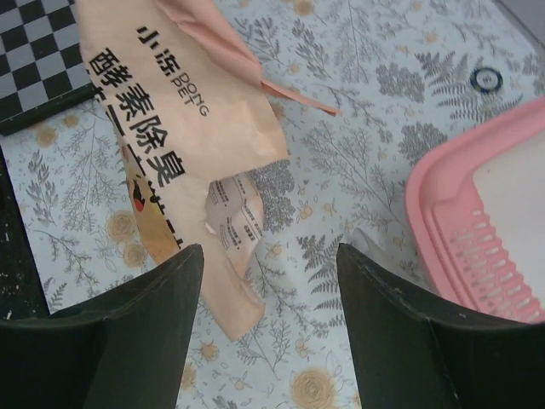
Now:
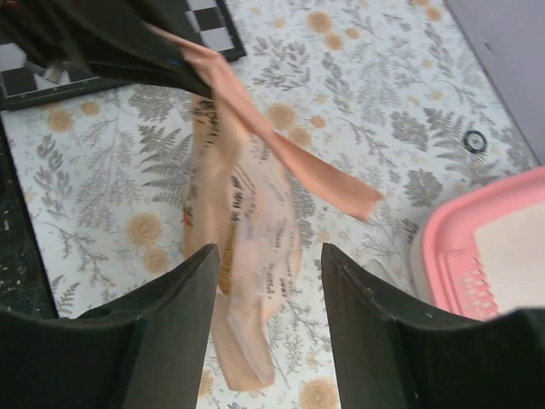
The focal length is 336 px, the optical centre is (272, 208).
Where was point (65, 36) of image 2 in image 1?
moved
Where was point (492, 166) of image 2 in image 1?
[513, 104]
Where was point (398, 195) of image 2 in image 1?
[392, 155]
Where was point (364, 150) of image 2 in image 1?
[346, 113]
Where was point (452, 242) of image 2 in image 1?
[439, 192]
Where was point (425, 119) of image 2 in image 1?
[418, 67]
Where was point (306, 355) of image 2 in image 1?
[295, 343]
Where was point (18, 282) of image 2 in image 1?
[17, 287]
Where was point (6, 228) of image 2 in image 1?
[6, 239]
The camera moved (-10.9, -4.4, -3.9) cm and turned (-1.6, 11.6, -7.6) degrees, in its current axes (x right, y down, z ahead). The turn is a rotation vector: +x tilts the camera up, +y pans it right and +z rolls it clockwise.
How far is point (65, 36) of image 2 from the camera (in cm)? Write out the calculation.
Match in image 1: it moved, so can't triangulate
Depth ≈ 15.0 cm
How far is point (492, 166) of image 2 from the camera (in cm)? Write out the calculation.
Match in image 1: (513, 104)
Lens distortion: small
Corrected for the turn = (513, 104) rotated by (1.6, -11.6, 7.6) degrees = (434, 131)
Shift in x = 434 − 492 = -58 px
Pixels from centre = 434 − 272 = 162 px
Depth = (focal length × move right − pixels from centre × move ahead) ÷ shift = (336 × (-10.9) − 162 × (-3.9)) ÷ (-58) = (-3662.4 − (-631.8)) ÷ (-58) = -3030.6 ÷ (-58) = 52.3 cm
